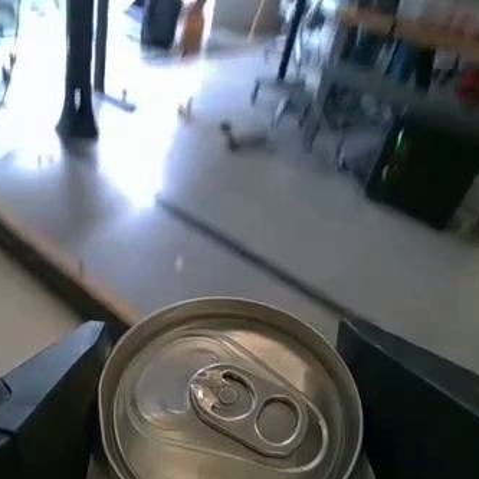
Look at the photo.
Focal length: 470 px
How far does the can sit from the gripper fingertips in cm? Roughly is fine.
2

